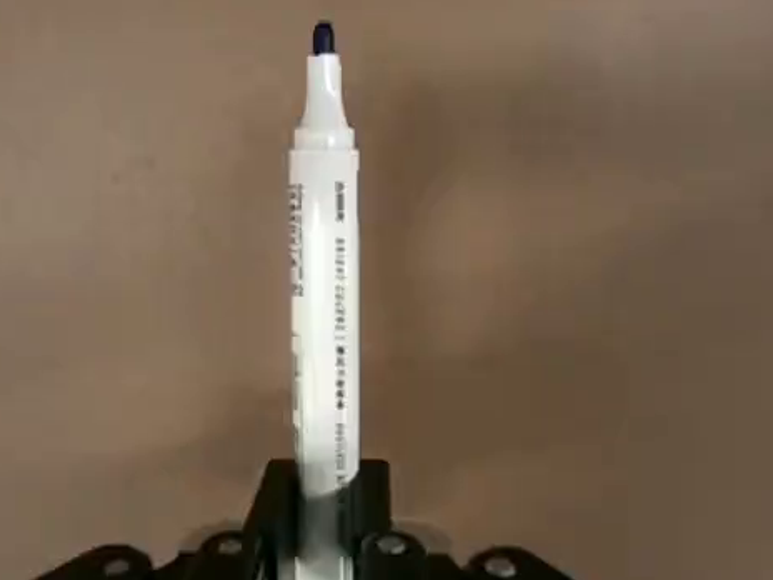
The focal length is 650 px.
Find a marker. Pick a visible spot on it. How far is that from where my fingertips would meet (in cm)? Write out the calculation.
Where the fingertips would meet: at (330, 495), depth ≈ 15.6 cm
Marker: at (322, 164), depth ≈ 12.8 cm
Ahead = object depth - fingertip depth = 12.8 - 15.6 = -2.8 cm
Right of the fingertips ≈ 0.0 cm
Down from the fingertips ≈ -7.5 cm
Total distance = √(ahead² + right² + down²) = √((-2.8)² + 0.0² + (-7.5)²) = 8.0 cm
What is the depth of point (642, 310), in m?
0.19
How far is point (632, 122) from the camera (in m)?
0.18
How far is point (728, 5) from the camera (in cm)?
17.5
